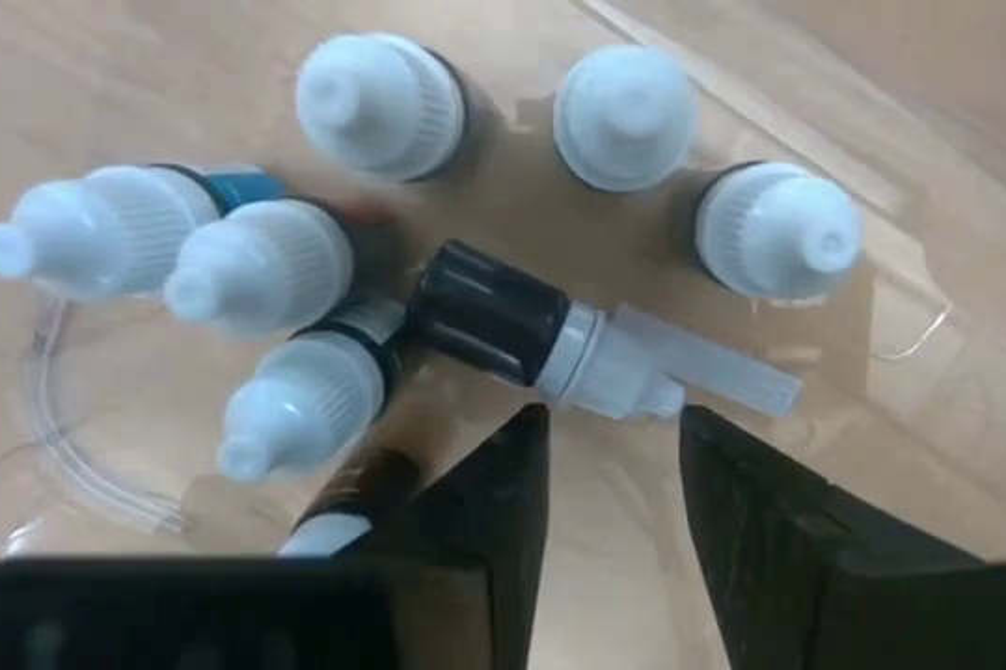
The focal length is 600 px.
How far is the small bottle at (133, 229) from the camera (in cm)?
8.0
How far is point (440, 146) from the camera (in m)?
0.082
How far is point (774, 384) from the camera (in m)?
0.120
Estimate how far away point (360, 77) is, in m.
0.064
